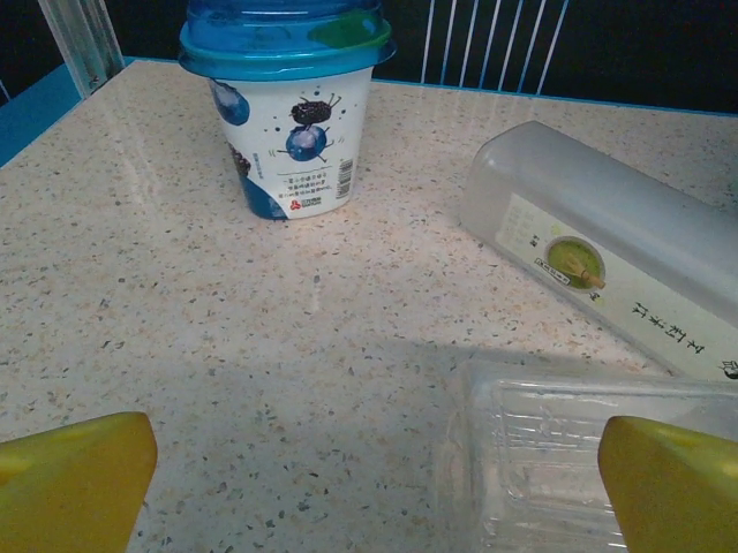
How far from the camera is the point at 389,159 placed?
12.40 inches

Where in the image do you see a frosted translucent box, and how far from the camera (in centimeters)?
(601, 242), 19.3 centimeters

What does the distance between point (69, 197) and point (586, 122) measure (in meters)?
0.383

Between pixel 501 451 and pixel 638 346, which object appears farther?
pixel 638 346

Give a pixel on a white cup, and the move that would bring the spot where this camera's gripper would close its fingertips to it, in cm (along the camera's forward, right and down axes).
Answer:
(290, 115), offset (11.4, -3.8, -10.8)

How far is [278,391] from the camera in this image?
188mm

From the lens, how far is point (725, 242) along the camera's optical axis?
18.0cm

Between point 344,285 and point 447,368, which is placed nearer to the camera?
point 447,368

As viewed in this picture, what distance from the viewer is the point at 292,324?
0.212 m

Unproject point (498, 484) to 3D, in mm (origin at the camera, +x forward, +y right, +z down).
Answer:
(165, 48, 77)

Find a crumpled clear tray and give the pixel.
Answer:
[554,449]

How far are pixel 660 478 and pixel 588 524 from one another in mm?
102

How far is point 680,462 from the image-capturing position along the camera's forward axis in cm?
7.0

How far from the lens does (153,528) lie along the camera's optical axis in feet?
0.493

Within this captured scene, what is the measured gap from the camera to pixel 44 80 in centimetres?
39.5

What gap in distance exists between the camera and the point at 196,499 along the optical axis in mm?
157

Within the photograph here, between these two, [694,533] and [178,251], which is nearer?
[694,533]

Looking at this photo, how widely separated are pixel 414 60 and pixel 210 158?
22.6cm

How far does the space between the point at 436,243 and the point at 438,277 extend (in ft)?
0.086

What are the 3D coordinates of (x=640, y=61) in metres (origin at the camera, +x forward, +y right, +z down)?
(0.399, 0.244, -0.193)
